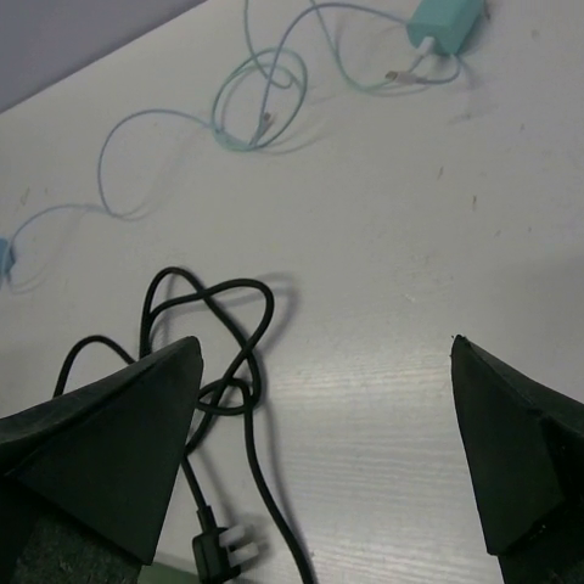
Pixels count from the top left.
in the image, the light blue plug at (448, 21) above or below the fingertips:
above
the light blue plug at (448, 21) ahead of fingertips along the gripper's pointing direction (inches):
11.6
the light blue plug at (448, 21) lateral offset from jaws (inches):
3.2 to the right
